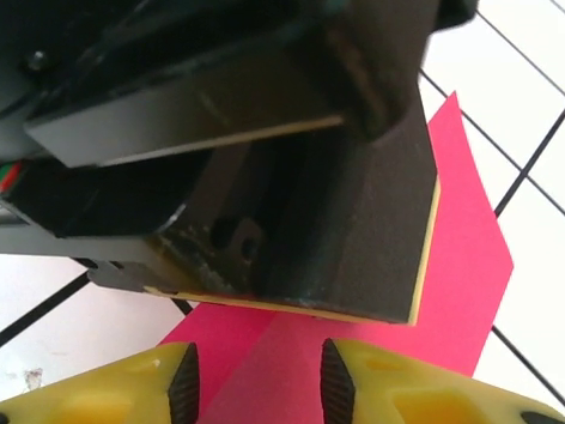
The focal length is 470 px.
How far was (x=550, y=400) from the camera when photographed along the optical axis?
0.702 ft

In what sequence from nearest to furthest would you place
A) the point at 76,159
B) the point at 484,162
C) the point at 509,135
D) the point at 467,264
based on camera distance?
the point at 76,159
the point at 467,264
the point at 484,162
the point at 509,135

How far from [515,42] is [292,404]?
30.1 centimetres

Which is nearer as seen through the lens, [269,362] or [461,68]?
[269,362]

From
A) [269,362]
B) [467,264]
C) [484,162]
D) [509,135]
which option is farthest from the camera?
[509,135]

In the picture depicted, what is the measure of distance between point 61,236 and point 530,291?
0.768 ft

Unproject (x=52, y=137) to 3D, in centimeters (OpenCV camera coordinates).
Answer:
(-2.4, -0.8, 4.8)

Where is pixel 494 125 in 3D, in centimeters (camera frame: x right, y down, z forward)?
(12.6, -5.2, 28.6)

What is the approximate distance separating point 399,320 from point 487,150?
21.7 cm

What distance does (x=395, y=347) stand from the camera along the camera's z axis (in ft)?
0.63

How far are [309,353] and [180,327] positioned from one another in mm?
48

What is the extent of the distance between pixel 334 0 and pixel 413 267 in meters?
0.07

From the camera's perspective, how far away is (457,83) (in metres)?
0.29

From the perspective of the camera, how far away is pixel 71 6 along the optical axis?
0.139ft

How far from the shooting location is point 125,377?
0.07 meters

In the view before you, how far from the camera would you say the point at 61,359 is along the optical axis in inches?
5.65

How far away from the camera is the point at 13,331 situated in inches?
5.56

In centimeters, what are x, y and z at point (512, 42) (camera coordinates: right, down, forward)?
(16.2, -12.0, 33.8)

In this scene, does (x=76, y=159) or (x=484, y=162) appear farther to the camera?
(x=484, y=162)

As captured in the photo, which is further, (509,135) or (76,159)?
(509,135)

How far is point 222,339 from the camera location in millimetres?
165

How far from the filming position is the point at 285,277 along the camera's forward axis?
2.75 inches

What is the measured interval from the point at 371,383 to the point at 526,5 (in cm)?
39.2
